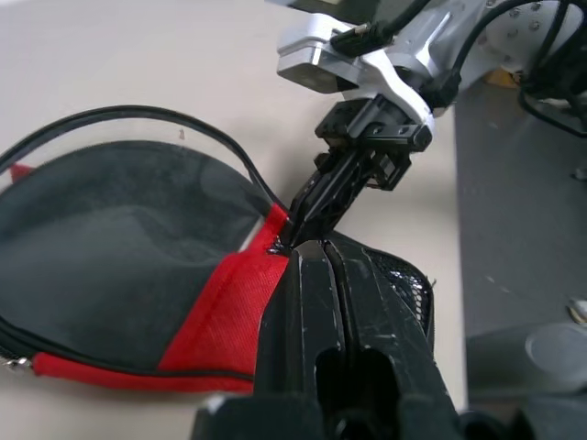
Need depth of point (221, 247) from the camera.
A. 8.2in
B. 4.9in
A
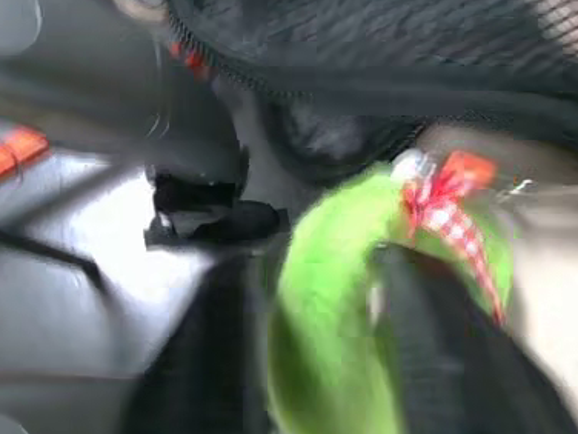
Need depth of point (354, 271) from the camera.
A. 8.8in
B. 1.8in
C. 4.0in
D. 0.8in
C
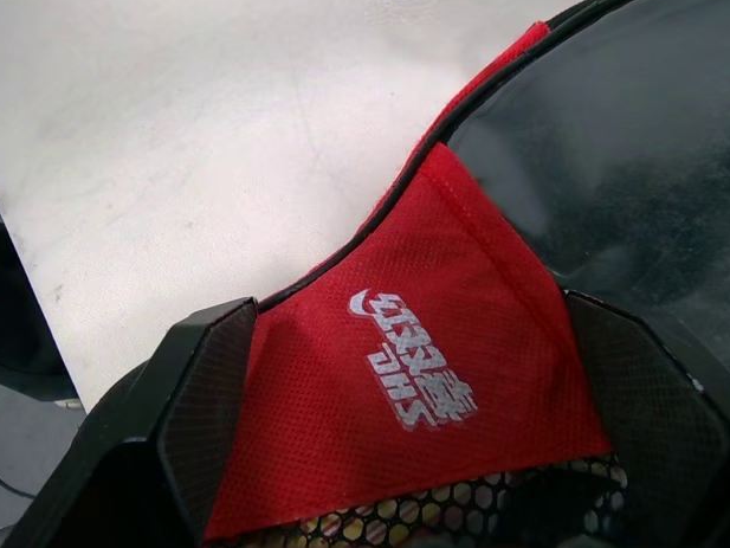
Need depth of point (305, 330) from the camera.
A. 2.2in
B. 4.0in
B
